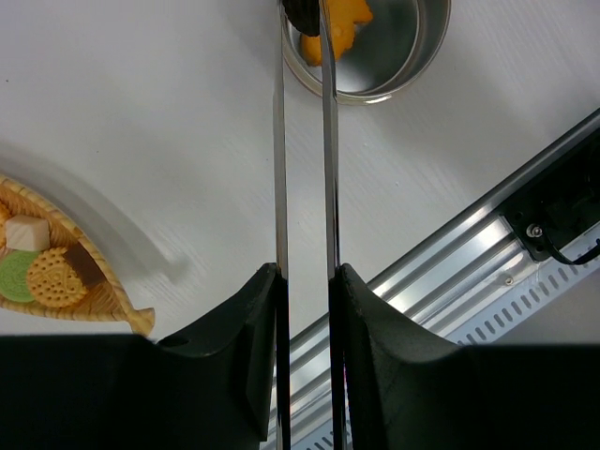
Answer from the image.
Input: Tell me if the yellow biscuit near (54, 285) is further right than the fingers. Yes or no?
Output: no
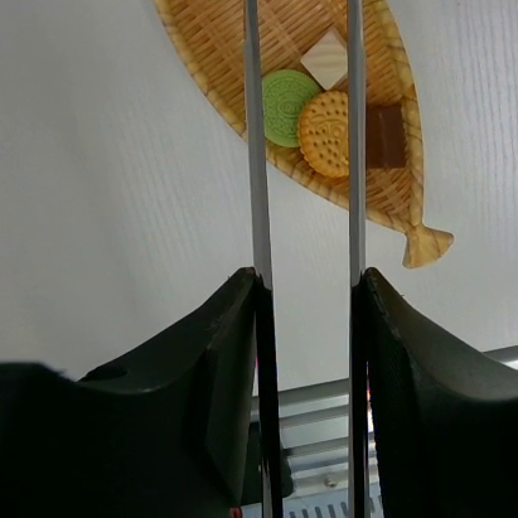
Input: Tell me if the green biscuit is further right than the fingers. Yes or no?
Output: no
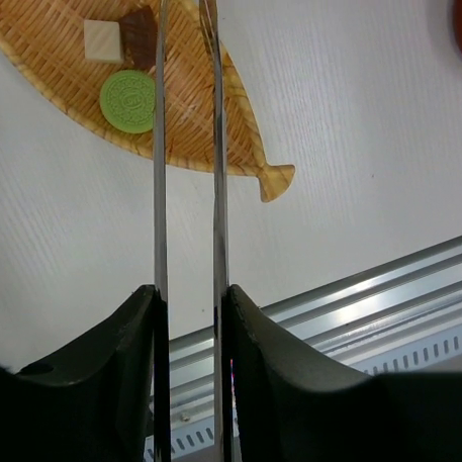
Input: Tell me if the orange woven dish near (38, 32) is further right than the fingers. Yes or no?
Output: no
